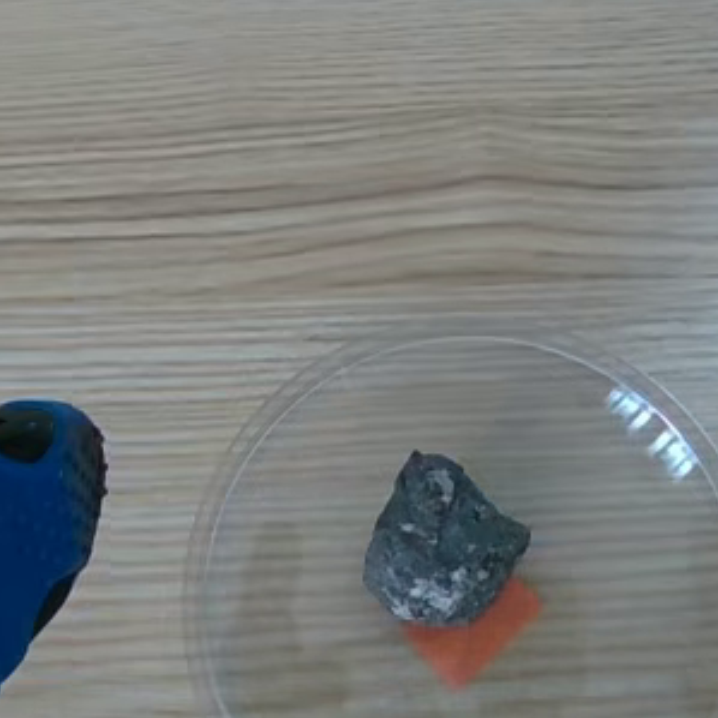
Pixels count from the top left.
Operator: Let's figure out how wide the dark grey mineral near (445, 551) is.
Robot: 2.4cm.
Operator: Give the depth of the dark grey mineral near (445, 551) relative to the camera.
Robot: 15.5cm.
